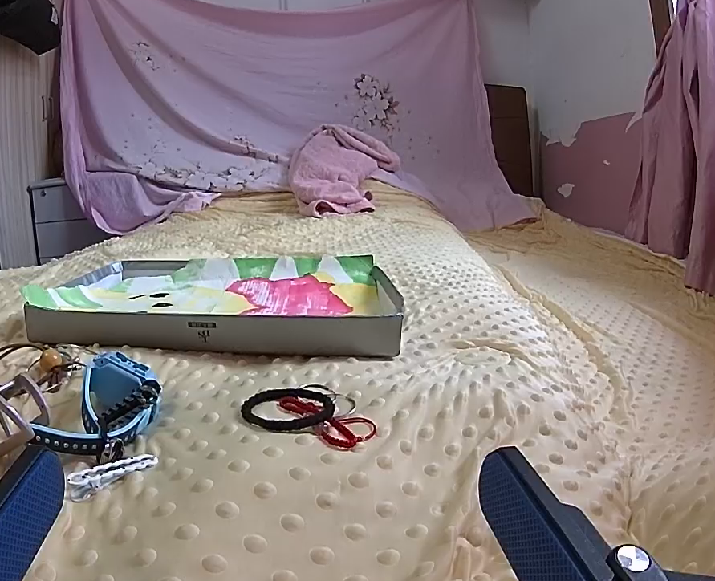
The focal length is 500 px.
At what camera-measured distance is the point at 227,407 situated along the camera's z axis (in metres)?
0.304

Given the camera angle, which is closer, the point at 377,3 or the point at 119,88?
the point at 119,88

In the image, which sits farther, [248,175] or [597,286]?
[248,175]

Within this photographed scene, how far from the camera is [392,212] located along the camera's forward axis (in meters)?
1.275

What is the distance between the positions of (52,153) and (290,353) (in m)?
1.692

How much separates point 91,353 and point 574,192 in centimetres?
170.5

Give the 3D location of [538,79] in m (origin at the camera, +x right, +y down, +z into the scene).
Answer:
(0.785, -0.864, 1.829)

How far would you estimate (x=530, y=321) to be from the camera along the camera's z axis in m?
0.534

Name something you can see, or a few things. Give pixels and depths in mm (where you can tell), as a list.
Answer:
- beige square bangle (6, 419)
- black hair tie (282, 408)
- shallow grey tray (215, 336): 385 mm
- blue watch (115, 382): 286 mm
- white hair clip (111, 475): 225 mm
- red cord (339, 425)

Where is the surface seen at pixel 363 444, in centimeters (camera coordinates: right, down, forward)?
(0.5, 8.7, 27.1)

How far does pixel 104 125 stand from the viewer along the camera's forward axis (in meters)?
1.510

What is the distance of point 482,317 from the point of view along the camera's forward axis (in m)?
0.521

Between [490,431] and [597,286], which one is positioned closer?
[490,431]

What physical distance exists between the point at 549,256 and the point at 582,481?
97.3 cm

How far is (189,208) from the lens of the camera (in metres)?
1.398

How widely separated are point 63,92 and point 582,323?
69.58 inches

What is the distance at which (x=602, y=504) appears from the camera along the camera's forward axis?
0.775 feet

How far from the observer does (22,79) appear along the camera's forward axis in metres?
1.322
